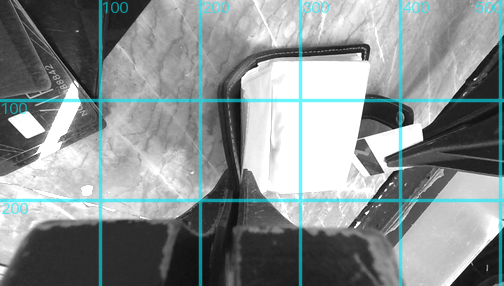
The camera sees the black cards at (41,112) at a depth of 4 inches.
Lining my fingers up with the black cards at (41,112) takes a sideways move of 3 inches to the left.
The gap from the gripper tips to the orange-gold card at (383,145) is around 5 inches.
